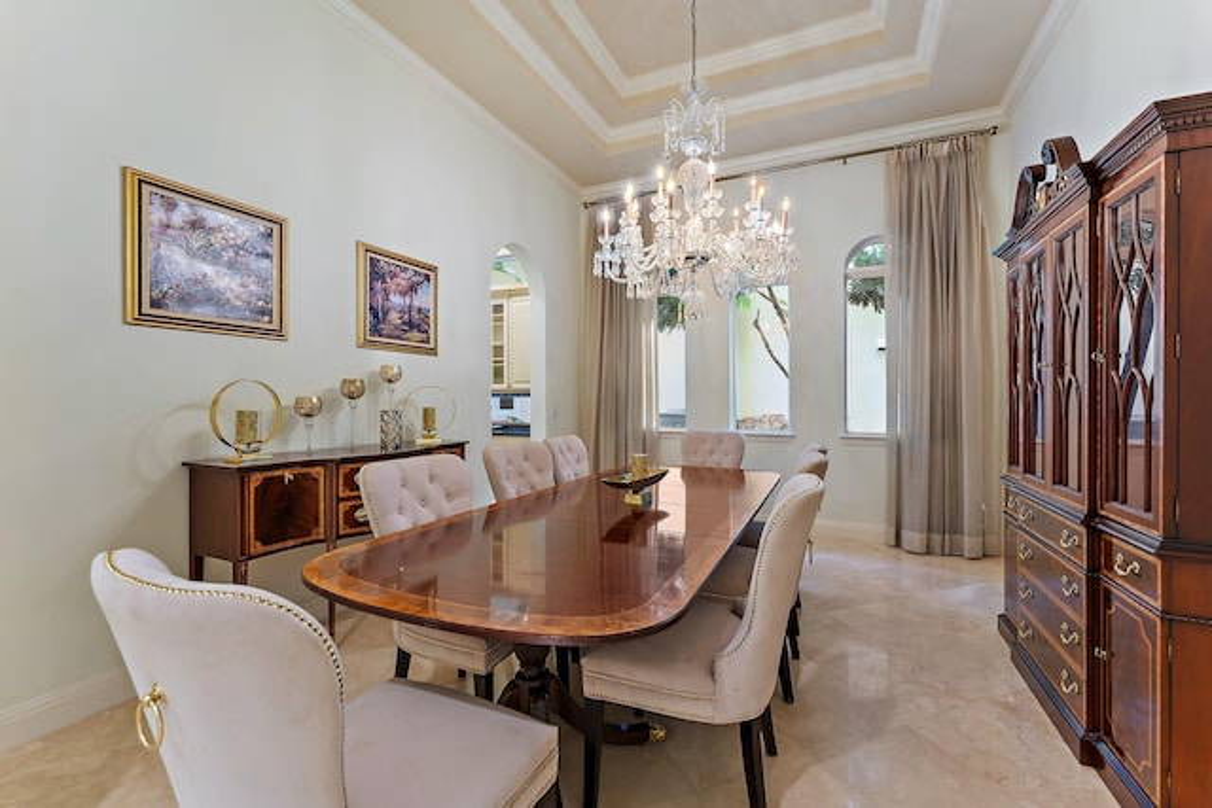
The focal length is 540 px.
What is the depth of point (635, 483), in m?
2.58
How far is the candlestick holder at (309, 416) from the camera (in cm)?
270.9
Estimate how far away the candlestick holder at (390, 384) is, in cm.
322.9
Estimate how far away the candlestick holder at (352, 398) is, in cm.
297.2
